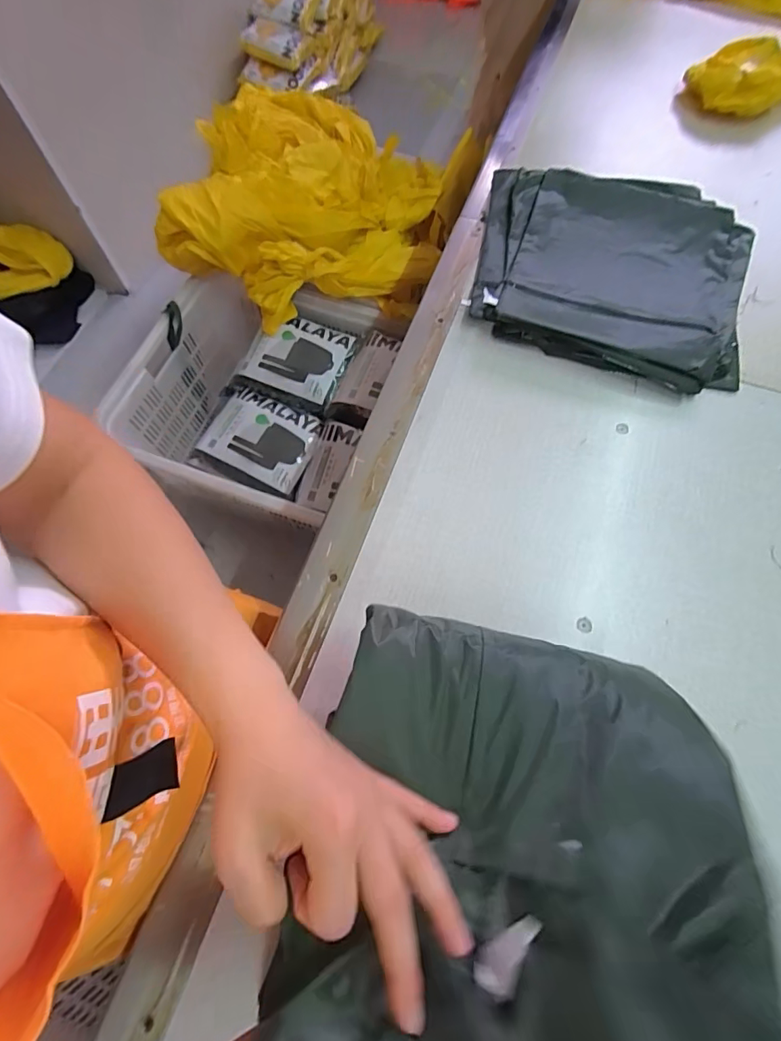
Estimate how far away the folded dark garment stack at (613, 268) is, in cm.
62.1
